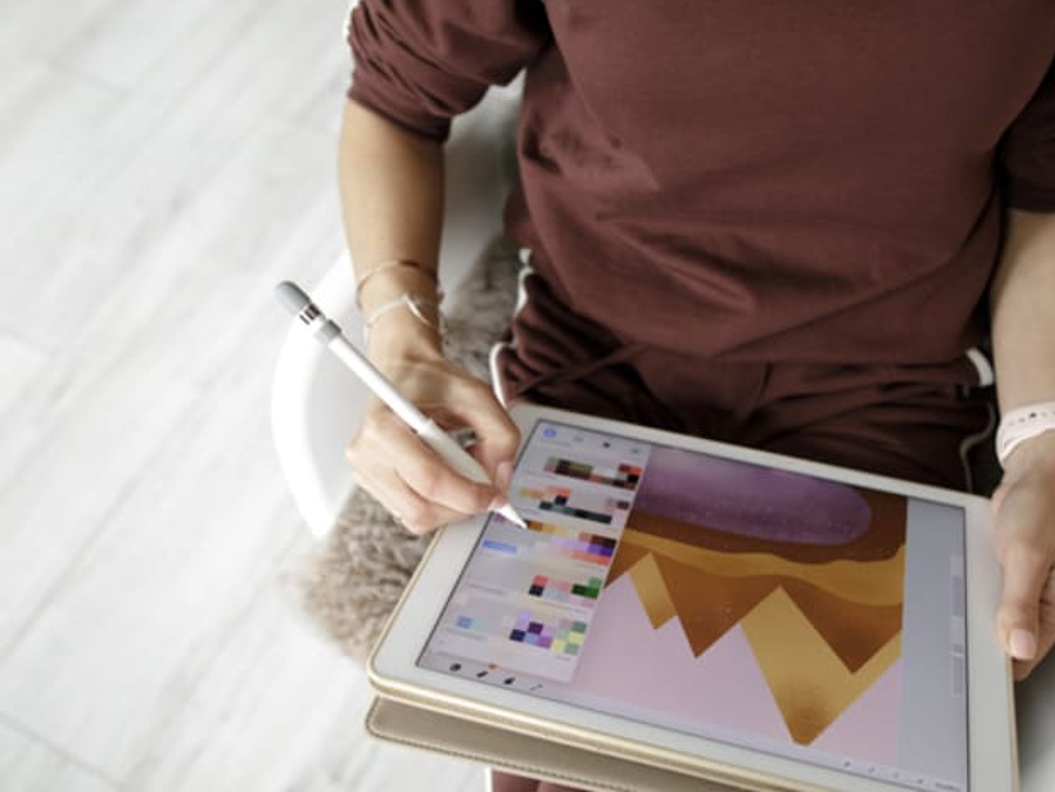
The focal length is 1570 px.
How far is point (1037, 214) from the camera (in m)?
0.883
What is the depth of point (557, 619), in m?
0.765
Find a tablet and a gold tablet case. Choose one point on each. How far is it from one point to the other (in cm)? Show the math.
Tablet: at (726, 624), depth ≈ 76.5 cm
Gold tablet case: at (672, 789), depth ≈ 73.8 cm
Difference in the image plane ≈ 7.9 cm
Depth difference = 76.5 − 73.8 = 2.7 cm
Total distance = √(difference in the image plane² + depth difference²) = √(7.9² + 2.7²) = 8.3 cm
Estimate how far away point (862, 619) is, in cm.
77.1
